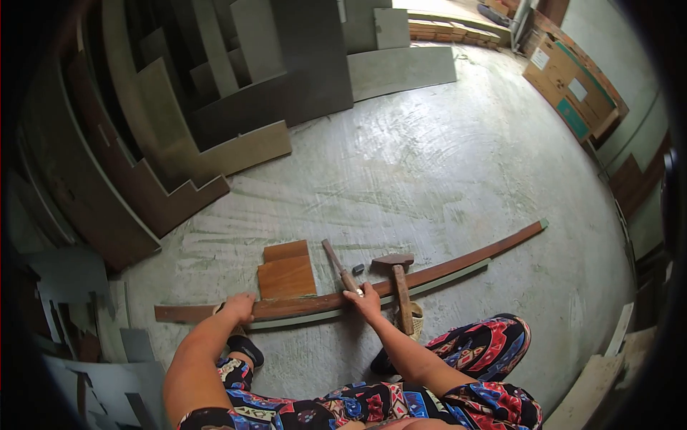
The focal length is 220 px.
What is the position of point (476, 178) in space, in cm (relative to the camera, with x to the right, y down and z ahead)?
(54.3, -10.6, 78.9)

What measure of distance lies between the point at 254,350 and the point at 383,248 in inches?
20.06

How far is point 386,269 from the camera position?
0.65m

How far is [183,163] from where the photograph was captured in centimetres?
62.6

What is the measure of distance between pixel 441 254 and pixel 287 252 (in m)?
0.49

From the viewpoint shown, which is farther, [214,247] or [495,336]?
[214,247]

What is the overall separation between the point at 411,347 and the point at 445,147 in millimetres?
774

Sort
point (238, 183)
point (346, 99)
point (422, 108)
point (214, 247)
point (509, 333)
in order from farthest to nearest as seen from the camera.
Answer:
point (422, 108) > point (346, 99) > point (238, 183) > point (214, 247) > point (509, 333)

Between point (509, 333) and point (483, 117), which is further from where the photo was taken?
point (483, 117)

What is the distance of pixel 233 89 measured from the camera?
2.298 ft

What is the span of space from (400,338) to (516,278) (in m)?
0.61

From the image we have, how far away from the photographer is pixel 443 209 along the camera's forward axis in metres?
0.73

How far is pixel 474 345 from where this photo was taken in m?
0.29

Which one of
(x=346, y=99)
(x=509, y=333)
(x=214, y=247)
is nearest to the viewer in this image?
(x=509, y=333)

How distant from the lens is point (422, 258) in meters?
0.66

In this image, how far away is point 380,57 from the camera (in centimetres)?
84.6

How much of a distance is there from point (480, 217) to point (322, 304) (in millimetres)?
640

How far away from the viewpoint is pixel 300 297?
0.59 metres

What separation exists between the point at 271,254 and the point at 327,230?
193 mm

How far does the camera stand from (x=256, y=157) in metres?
0.72

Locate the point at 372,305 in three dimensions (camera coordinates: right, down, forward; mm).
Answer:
(69, 252, 507)

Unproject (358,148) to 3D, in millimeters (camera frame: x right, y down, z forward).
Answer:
(53, -213, 813)
